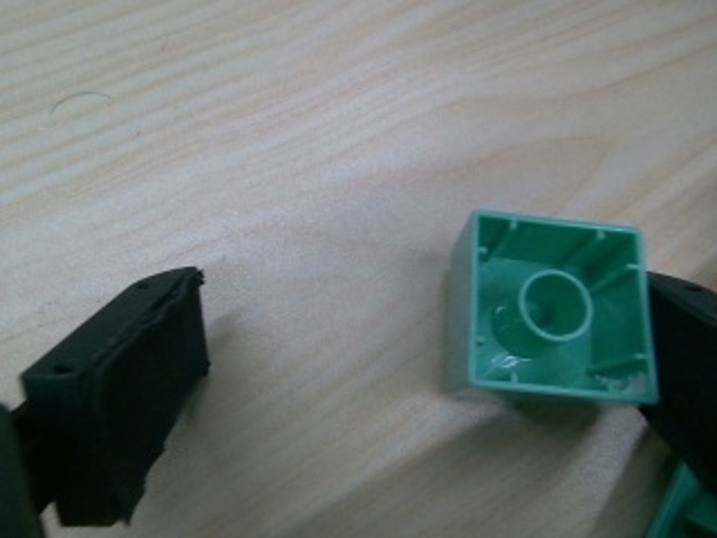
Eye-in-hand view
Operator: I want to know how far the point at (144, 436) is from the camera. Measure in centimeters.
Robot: around 7.0 cm
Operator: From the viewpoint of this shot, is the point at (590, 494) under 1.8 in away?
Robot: no
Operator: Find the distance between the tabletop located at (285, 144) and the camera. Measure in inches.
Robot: around 4.7 in
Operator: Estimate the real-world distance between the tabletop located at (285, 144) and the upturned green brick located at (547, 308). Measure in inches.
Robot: around 2.8 in
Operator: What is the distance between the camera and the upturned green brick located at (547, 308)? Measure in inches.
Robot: around 3.4 in
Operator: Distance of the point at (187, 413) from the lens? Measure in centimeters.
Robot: around 9.8 cm
